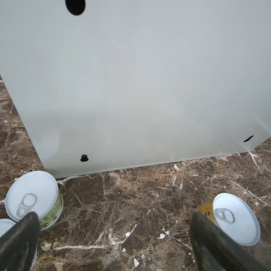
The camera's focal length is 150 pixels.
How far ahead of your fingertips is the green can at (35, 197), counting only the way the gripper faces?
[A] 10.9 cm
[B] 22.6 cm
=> A
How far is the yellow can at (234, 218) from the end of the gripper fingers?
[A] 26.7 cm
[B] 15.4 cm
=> A
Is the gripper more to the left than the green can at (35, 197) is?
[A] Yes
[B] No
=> B
